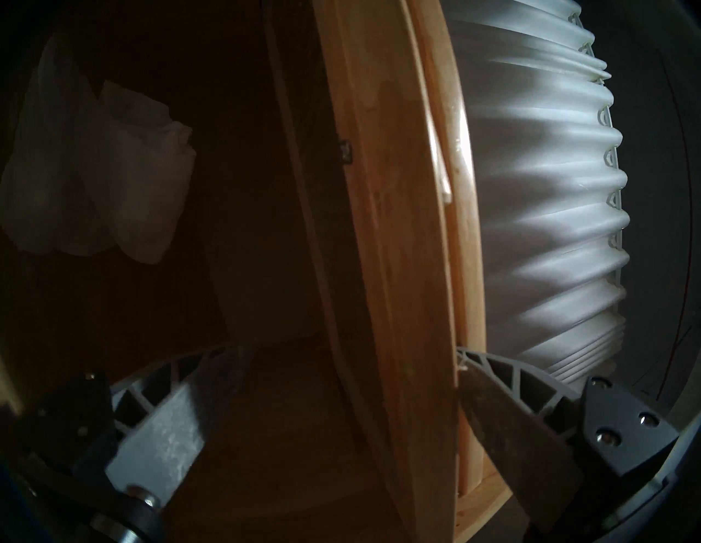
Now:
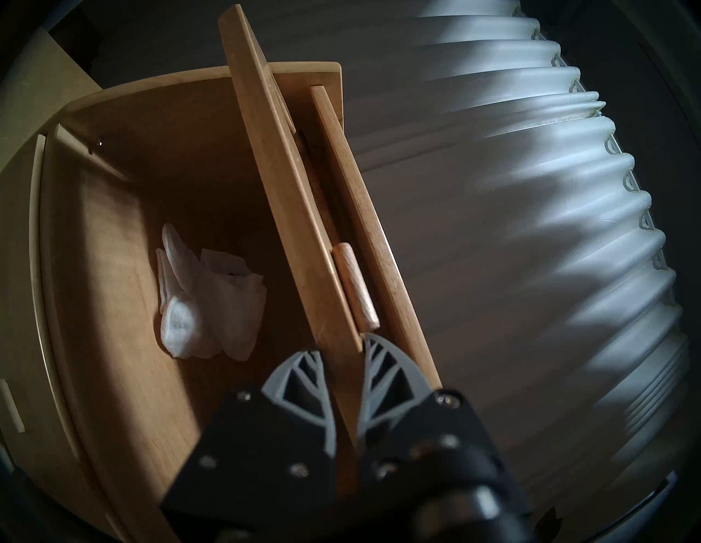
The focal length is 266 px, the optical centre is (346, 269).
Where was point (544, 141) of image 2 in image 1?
[543, 86]
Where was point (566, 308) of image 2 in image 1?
[517, 258]
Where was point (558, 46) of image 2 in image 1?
[579, 8]
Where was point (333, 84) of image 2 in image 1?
out of view
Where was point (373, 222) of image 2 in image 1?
[436, 26]
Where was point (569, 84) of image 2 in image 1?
[581, 44]
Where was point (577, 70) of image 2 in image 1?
[592, 36]
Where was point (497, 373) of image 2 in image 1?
hidden
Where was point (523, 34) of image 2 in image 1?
out of view
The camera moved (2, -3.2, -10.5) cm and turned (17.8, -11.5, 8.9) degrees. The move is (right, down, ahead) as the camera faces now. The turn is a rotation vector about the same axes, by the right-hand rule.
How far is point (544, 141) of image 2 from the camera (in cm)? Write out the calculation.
Same point in image 1: (543, 86)
Lens distortion: too large to triangulate
Estimated depth ≈ 111.9 cm
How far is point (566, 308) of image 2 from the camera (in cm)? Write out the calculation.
Same point in image 1: (517, 258)
Lens distortion: too large to triangulate
Estimated depth ≈ 102.4 cm
